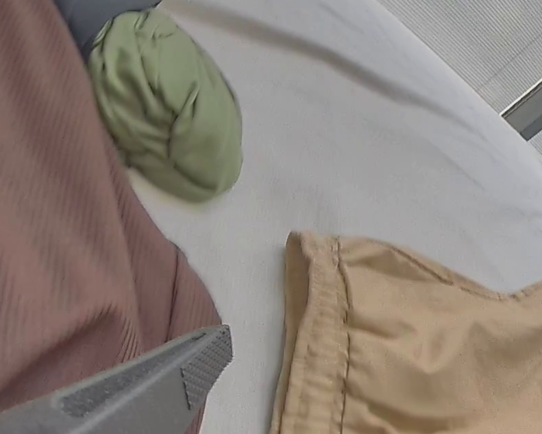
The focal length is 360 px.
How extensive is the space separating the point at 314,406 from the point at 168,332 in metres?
0.078

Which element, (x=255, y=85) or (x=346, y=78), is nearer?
(x=255, y=85)

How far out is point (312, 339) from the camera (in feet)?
0.628

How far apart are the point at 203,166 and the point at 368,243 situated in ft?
0.428

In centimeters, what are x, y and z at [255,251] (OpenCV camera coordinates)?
(-1.0, 2.2, 23.1)

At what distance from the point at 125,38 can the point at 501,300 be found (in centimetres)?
40.2

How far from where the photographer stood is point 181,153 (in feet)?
0.690

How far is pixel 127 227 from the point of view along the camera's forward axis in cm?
17.6

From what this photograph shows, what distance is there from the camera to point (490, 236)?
0.426 m

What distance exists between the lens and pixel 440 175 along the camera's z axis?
17.24 inches

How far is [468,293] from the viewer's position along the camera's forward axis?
30.7cm

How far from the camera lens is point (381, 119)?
16.83 inches

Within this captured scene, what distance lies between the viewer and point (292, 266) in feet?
0.742

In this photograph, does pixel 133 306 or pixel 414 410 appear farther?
pixel 414 410

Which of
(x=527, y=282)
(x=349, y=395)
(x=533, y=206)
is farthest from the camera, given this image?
(x=533, y=206)

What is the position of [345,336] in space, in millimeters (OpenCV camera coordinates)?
(39, 68, 195)

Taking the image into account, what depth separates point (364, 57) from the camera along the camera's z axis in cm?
49.3

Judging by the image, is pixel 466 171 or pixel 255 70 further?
pixel 466 171

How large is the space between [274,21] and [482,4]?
39.60 inches

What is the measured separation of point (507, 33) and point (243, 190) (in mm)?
1270

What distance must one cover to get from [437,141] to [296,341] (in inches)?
16.98

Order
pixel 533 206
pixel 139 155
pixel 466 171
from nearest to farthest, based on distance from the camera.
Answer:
pixel 139 155 → pixel 466 171 → pixel 533 206

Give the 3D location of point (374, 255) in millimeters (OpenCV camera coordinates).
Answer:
(75, 30, 258)
